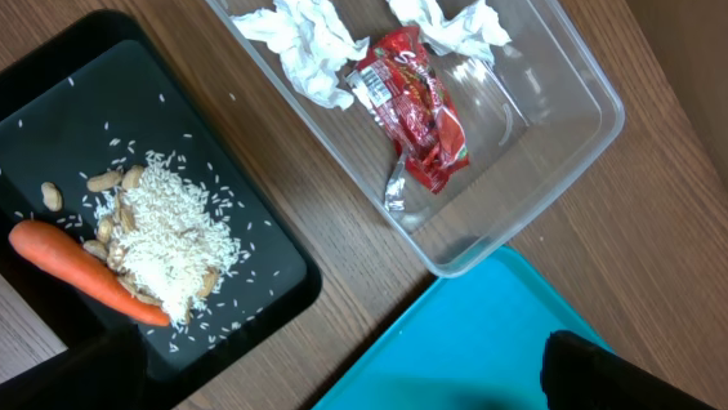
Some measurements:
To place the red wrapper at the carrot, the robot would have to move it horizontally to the left in the image.
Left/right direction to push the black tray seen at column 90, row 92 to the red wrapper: right.
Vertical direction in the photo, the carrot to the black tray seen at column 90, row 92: up.
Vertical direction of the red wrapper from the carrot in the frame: up
